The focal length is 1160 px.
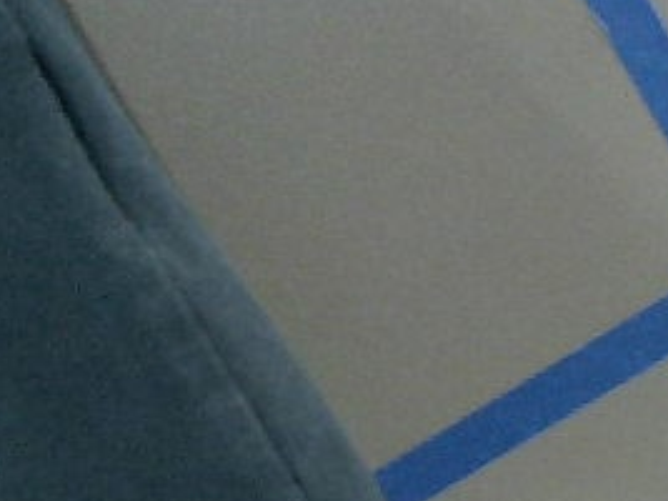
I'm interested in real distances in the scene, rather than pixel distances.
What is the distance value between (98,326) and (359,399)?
1.96 inches

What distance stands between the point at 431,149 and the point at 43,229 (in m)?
0.072

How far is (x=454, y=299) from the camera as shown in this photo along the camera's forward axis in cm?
21.7

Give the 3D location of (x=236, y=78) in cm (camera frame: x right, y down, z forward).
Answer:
(-1.8, -3.2, 22.0)

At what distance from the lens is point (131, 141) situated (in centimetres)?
21.8

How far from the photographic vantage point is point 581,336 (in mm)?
214

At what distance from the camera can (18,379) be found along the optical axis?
21.6 centimetres

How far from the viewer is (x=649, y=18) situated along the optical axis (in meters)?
0.210

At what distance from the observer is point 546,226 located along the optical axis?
214 mm

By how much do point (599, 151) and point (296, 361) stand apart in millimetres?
69

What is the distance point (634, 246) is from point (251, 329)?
73mm

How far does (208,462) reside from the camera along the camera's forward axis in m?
0.210

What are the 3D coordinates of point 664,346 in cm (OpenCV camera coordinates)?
(6.2, 1.8, 21.2)

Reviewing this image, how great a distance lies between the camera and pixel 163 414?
0.692ft

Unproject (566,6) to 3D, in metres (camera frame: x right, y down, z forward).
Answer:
(0.043, -0.045, 0.212)

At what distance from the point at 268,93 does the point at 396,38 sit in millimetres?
26

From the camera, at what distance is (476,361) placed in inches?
8.53

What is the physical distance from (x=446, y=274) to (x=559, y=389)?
0.030 meters
